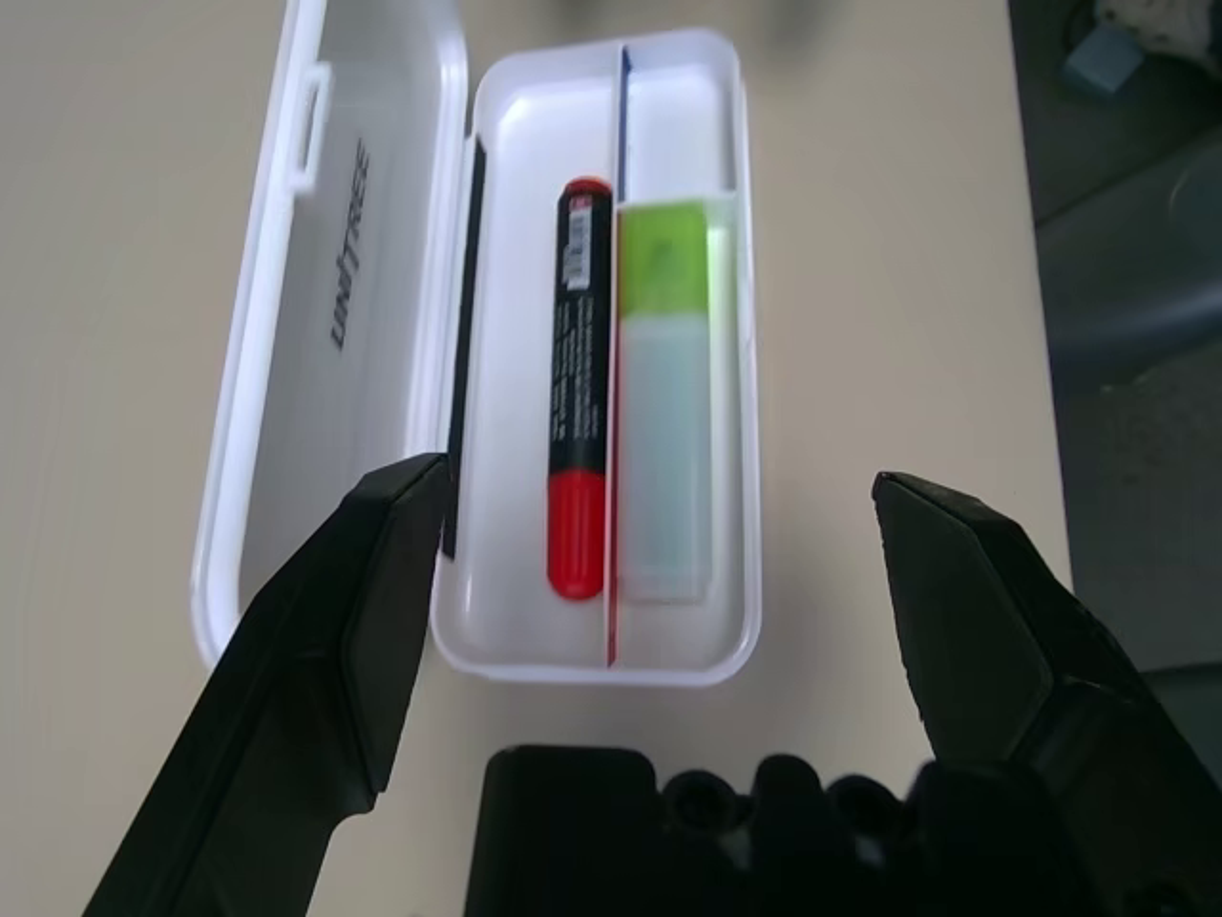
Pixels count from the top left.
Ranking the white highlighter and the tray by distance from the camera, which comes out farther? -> That's the tray.
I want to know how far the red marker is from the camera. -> Estimated at 21.3 cm.
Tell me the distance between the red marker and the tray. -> 10.1 cm or so.
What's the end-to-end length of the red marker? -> It's about 12.6 cm long.
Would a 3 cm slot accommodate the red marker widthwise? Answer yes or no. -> yes
